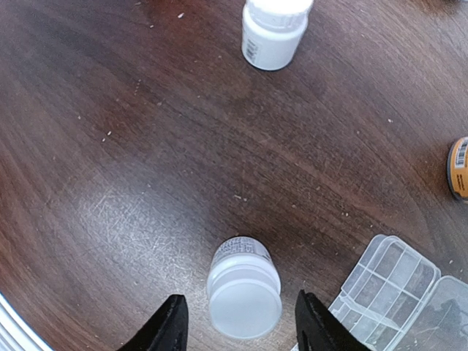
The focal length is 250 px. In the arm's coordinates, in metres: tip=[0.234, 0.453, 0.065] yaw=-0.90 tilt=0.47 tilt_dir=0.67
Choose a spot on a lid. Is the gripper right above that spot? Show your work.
Lid: pixel (246, 307)
Spot straight below the gripper: (241, 306)
Gap right in the picture ≈ 0.002 m
Gap up in the picture ≈ 0.004 m
Picture right, in the arm's axes = (cos(yaw), sin(yaw)) = (cos(-0.90), sin(-0.90)) = (0.622, -0.783)
Picture up, in the arm's axes = (-sin(yaw), cos(yaw)) = (0.783, 0.622)
Move = gap right × picture right + gap up × picture up = 0.002 × (0.622, -0.783) + 0.004 × (0.783, 0.622) = (0.004, 0.001) m
New position = tip + move = (0.234, 0.453) + (0.004, 0.001) = (0.238, 0.454) m
Length of the move = √(0.004² + 0.001²) = 0.004 m
Lined up (within 0.02 m)? 0.004 < 0.02, so yes
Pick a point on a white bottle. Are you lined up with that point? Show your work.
White bottle: pixel (273, 23)
Spot straight below the gripper: (241, 306)
Gap right in the picture ≈ 0.017 m
Gap up in the picture ≈ 0.121 m
Picture right, in the arm's axes = (cos(yaw), sin(yaw)) = (cos(-0.90), sin(-0.90)) = (0.622, -0.783)
Picture up, in the arm's axes = (-sin(yaw), cos(yaw)) = (0.783, 0.622)
Move = gap right × picture right + gap up × picture up = 0.017 × (0.622, -0.783) + 0.121 × (0.783, 0.622) = (0.105, 0.062) m
New position = tip + move = (0.234, 0.453) + (0.105, 0.062) = (0.339, 0.515) m
Length of the move = √(0.105² + 0.062²) = 0.122 m
Lined up (within 0.02 m)? 0.122 ≥ 0.02, so no
